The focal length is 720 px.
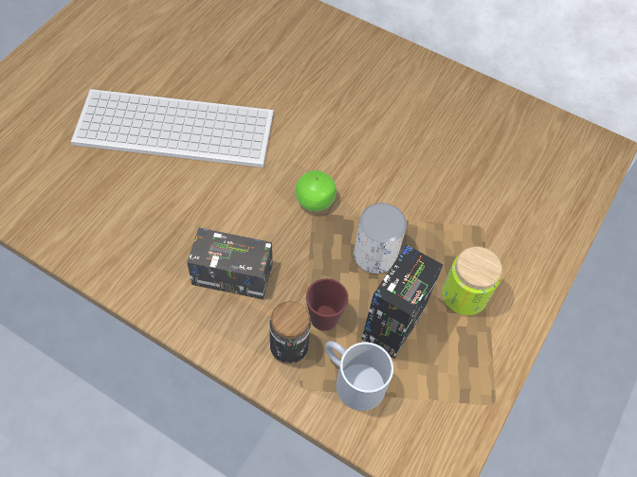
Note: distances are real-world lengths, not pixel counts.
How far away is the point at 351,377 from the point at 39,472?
106.6 centimetres

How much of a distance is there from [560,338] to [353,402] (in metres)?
1.16

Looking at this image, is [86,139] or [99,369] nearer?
[86,139]

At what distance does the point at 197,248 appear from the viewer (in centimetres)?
113.1

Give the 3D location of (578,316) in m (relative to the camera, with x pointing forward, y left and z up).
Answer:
(2.081, -0.740, -0.223)

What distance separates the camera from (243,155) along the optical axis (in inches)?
51.38

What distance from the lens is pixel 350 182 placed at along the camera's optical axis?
130.8cm

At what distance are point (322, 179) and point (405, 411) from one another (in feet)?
1.33

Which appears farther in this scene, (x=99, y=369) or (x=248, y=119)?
(x=99, y=369)

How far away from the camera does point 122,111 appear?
52.91 inches

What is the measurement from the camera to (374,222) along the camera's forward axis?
3.723 feet

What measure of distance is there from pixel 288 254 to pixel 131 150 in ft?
1.18

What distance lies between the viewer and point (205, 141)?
4.321ft

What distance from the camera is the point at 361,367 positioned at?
3.683ft

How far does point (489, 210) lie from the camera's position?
1.29 m

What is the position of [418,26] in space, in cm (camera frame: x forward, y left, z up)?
(145.9, -20.1, 42.7)

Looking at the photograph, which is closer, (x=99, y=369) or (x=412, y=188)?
(x=412, y=188)

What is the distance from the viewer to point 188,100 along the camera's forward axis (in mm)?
1369

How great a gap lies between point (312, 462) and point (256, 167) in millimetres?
874

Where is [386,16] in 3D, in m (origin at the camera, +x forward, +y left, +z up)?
(1.484, -0.139, 0.456)

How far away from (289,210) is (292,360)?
28.8 cm
